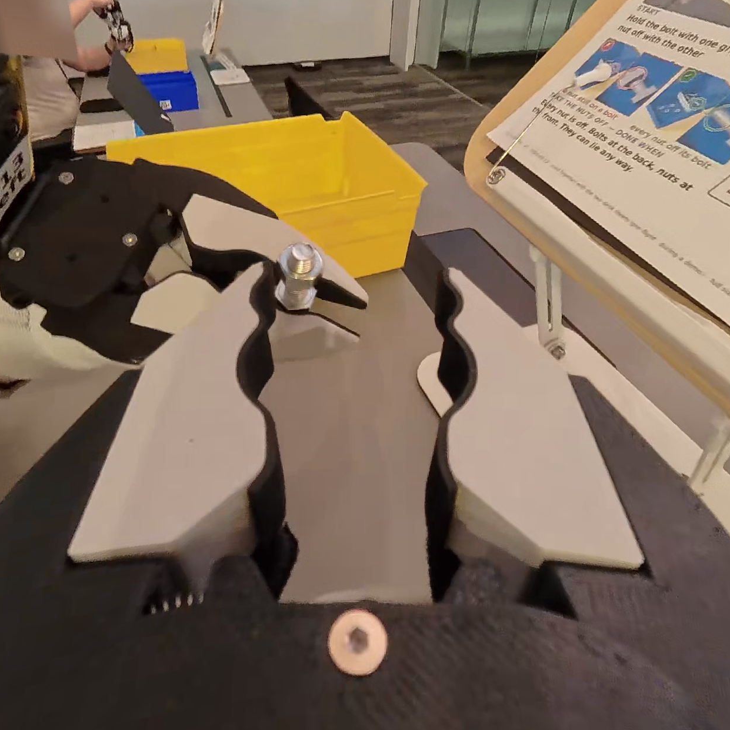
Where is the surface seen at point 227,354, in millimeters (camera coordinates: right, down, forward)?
(-28, -3, 95)

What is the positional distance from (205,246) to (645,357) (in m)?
0.405

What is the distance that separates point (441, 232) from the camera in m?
0.574

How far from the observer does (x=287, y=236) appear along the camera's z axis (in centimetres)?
20.9

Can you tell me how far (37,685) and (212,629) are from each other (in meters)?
0.018

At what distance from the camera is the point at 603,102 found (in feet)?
0.900

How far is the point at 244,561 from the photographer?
0.207ft

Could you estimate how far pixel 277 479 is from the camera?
0.079 m

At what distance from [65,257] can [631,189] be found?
0.275m

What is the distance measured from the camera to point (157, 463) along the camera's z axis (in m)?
0.075

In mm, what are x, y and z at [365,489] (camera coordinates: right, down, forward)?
(-1, 83, 340)

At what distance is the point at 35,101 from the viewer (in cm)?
179.1

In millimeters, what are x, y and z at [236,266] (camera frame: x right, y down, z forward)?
(-59, -46, 212)

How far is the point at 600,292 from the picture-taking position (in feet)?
0.787

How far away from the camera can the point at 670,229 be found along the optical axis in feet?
0.747

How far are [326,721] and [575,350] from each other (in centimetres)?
43.3
